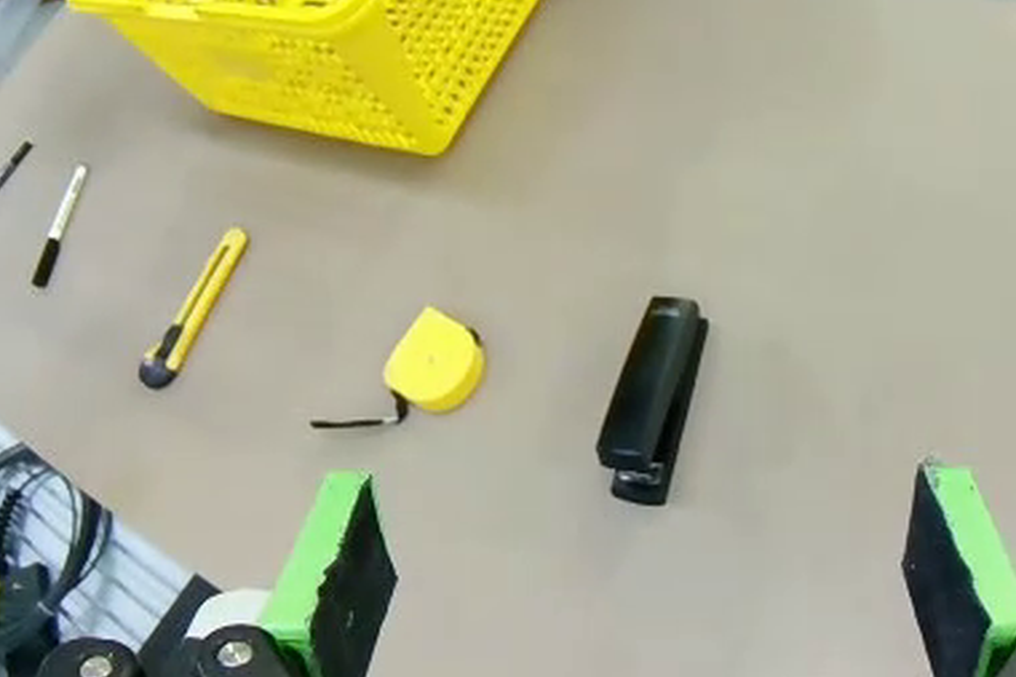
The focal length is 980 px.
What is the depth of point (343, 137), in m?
0.763
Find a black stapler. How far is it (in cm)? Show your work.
Location: (656, 383)
Endpoints: (625, 497), (675, 297)
Size in pixels = sqrt((675 - 625)^2 + (497 - 297)^2) = 206 px
Physical size ≈ 11.9 cm
Depth = focal length * physical size / size in pixels = 980 * 11.9 / 206 = 56.6 cm
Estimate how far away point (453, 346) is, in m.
0.604
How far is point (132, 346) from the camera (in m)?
0.707
